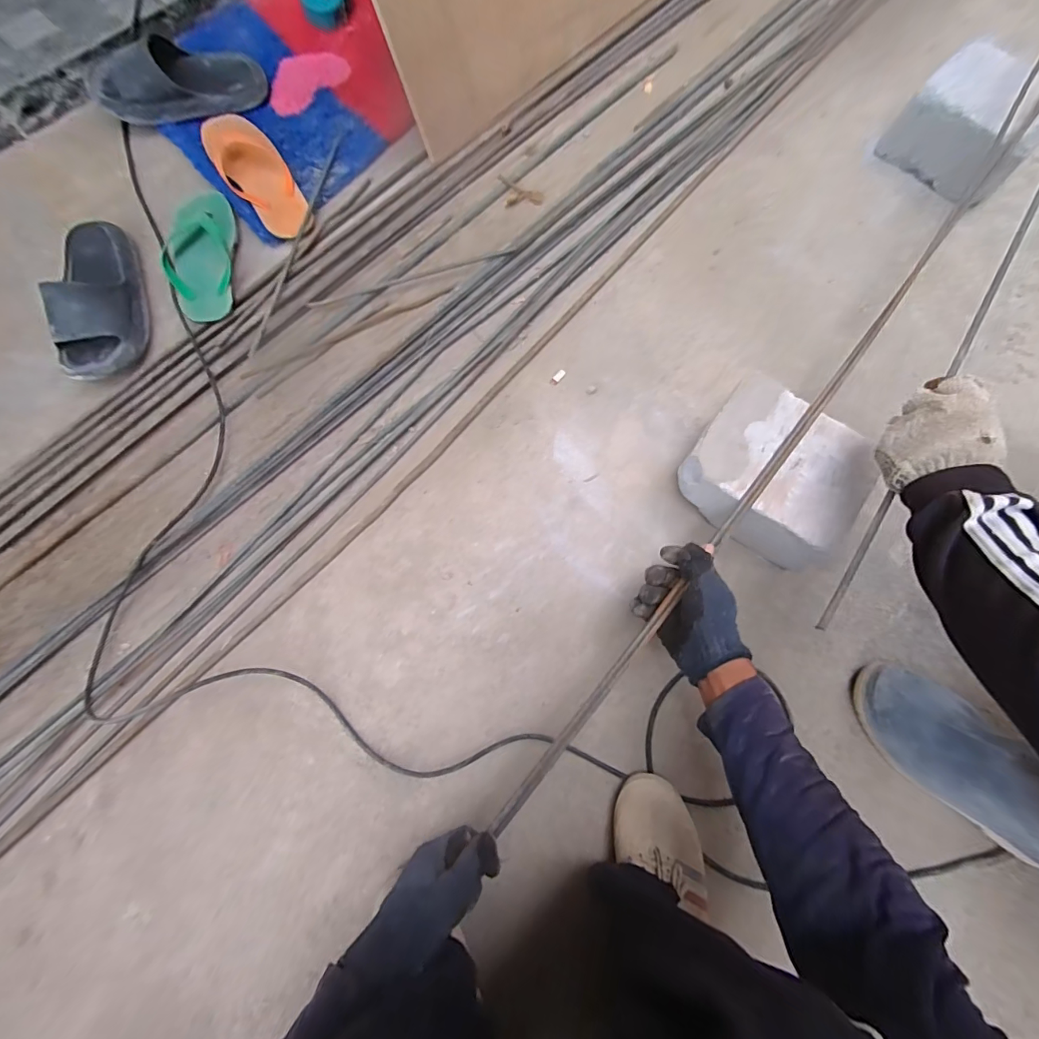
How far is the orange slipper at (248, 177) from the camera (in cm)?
73.2
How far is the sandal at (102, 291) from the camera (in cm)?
66.6
